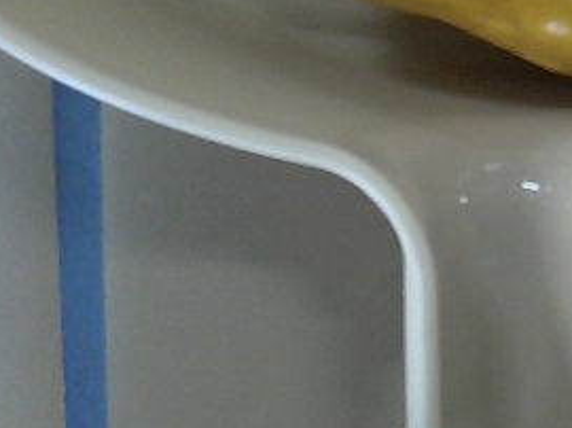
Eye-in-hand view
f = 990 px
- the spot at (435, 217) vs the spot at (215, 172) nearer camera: The spot at (435, 217)
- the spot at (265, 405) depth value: 23.0 cm
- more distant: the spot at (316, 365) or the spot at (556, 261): The spot at (316, 365)
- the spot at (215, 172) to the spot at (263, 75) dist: 5.2 cm
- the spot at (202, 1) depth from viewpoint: 18.9 cm
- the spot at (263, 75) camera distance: 16.9 cm
